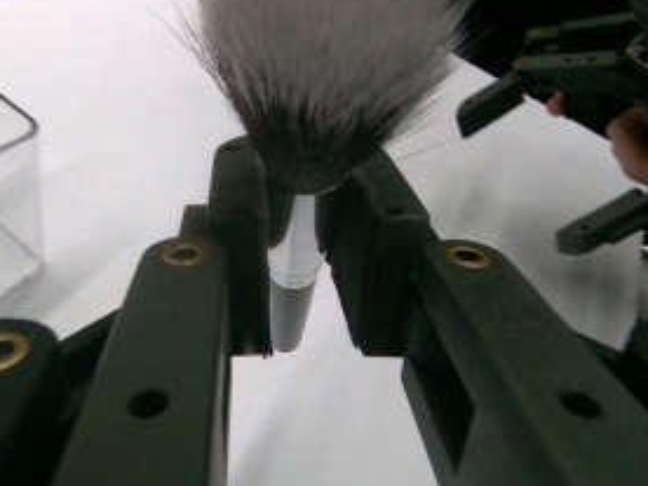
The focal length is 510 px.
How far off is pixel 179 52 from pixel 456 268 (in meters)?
0.354

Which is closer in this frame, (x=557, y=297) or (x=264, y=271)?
(x=264, y=271)

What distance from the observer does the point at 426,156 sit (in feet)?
1.318

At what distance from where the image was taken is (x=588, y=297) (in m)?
0.364

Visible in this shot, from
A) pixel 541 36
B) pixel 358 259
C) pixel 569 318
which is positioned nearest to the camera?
pixel 358 259

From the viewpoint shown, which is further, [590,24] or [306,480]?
[590,24]

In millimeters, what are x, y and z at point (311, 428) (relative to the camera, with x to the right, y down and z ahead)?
(-6, 83, 232)

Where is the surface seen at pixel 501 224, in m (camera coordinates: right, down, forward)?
(0.126, -0.014, 0.381)

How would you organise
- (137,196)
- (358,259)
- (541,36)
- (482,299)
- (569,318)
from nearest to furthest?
(482,299) → (358,259) → (137,196) → (541,36) → (569,318)

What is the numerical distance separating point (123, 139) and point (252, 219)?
24.8 cm

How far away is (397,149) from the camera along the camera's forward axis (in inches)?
15.57

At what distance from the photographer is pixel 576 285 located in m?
0.367

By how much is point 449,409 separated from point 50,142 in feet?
0.913

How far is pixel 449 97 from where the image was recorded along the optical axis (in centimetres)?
47.3

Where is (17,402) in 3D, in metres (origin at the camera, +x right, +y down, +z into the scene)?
(-0.033, 0.017, 0.052)

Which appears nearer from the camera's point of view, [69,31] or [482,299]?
[482,299]

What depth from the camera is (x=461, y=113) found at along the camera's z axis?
315mm

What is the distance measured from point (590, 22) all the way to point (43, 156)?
31.5 cm

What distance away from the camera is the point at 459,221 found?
0.365 m

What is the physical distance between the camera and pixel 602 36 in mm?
292

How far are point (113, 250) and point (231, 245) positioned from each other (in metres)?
0.189

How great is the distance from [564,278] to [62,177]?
32.9cm

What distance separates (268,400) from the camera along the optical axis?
23.3 centimetres
